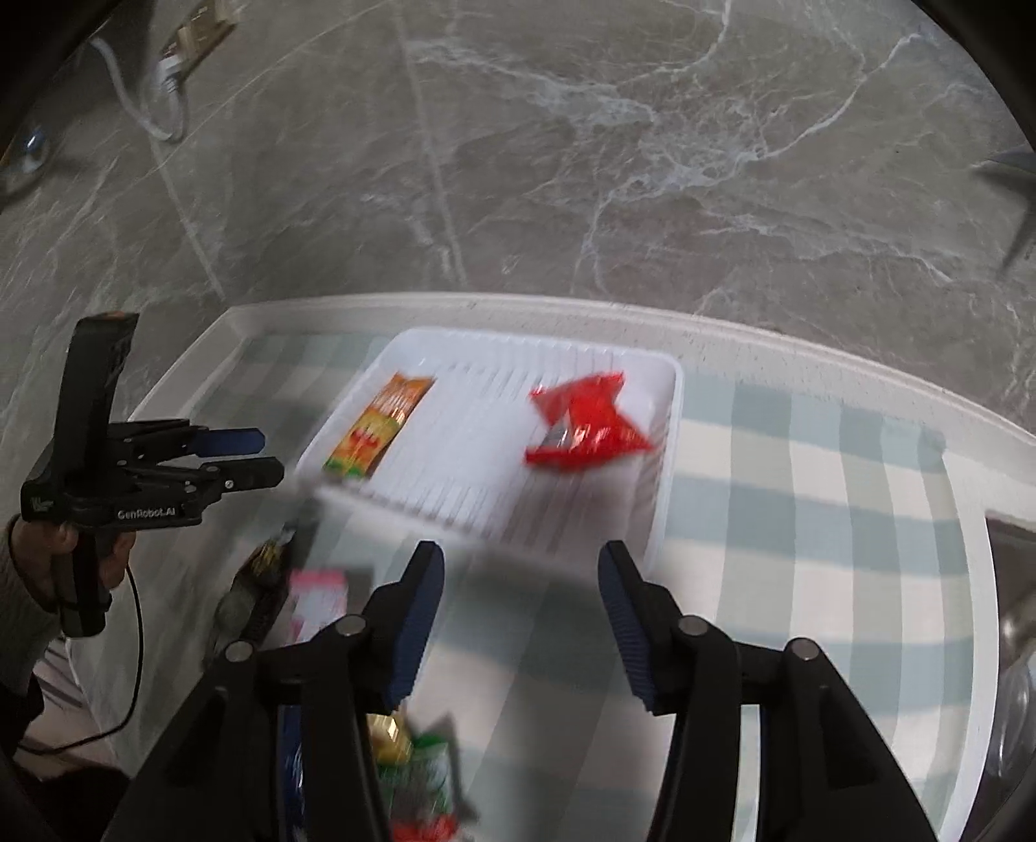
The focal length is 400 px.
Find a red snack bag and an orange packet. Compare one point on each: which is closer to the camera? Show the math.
Red snack bag: pixel (588, 434), depth ≈ 22.9 cm
Orange packet: pixel (382, 419), depth ≈ 31.7 cm
Compare the depths: 22.9 < 31.7
Closer to the camera: red snack bag
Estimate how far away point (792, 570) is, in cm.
20.4
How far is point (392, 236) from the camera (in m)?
0.318
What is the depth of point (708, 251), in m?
0.239
